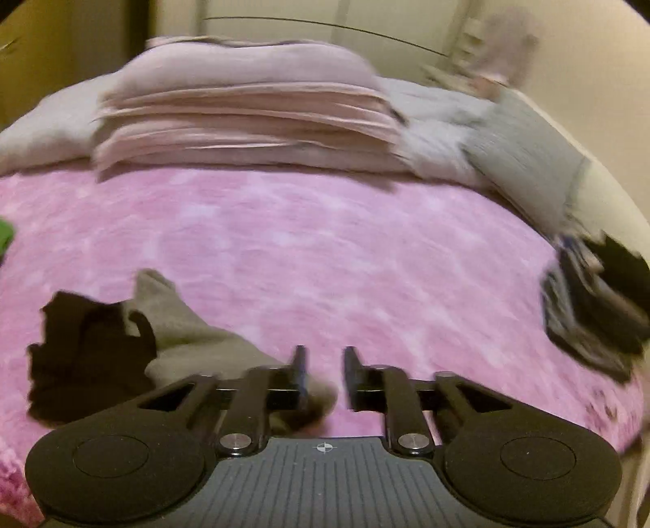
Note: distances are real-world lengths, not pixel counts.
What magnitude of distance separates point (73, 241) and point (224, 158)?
35.5cm

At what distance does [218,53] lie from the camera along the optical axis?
0.440 metres

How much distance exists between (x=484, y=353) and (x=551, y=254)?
50.2cm

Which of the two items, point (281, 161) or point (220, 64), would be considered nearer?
point (220, 64)

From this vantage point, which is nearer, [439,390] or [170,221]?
[439,390]

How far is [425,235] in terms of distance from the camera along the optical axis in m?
0.628

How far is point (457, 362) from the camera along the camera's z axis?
45.9 cm

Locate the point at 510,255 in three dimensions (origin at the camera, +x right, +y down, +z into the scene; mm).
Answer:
(484, -92, 655)

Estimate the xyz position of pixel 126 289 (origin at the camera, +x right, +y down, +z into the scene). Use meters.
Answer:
(-0.302, -0.003, 0.404)

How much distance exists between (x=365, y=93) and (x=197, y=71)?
1.065 ft

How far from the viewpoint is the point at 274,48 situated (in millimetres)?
450

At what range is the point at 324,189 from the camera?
0.610 m

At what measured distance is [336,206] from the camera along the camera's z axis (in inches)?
22.99

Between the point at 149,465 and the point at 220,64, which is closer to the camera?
the point at 149,465

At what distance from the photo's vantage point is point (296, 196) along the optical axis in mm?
581

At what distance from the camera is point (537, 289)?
0.603 m

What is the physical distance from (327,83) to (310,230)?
0.283 m

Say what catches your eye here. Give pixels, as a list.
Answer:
- grey pillow (524, 154)
